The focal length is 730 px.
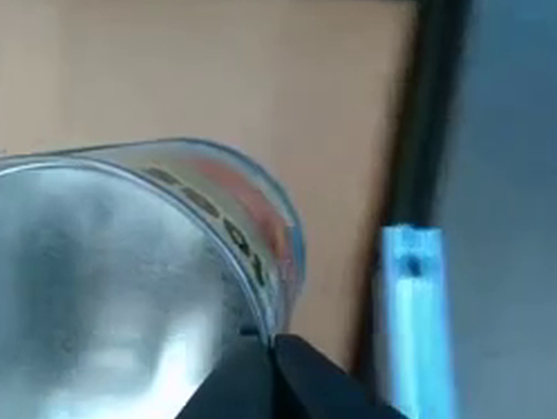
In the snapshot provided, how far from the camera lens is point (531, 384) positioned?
1.185 meters

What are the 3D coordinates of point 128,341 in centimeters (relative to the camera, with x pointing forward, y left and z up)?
(12.3, 2.6, -2.3)

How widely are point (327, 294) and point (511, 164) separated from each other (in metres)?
0.906

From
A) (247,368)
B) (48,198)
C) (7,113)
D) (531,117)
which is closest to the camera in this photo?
(247,368)

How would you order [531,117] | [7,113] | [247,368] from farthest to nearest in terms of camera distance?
[531,117] > [7,113] > [247,368]

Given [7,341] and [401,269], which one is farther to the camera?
[401,269]

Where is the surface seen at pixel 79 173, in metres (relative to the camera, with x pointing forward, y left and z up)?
(0.119, 0.034, 0.006)

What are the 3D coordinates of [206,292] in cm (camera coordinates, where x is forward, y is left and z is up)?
(12.2, 1.2, -1.4)

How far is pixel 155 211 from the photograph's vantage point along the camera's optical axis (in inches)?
4.77

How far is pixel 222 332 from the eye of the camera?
122 millimetres

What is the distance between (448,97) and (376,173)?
0.043m

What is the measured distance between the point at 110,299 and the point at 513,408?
1.177 meters

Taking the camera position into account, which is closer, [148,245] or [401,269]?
[148,245]

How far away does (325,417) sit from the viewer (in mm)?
77

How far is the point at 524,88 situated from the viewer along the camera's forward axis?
3.794 feet

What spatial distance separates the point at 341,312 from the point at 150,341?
21.0cm

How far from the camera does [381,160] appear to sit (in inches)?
12.67

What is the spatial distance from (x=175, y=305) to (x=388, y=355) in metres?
0.196

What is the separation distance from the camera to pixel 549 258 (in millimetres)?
1173

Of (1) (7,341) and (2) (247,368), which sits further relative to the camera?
(1) (7,341)

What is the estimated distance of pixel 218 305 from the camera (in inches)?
4.82

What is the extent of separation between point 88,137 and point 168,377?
20.7 cm

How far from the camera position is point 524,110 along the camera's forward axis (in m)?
1.159
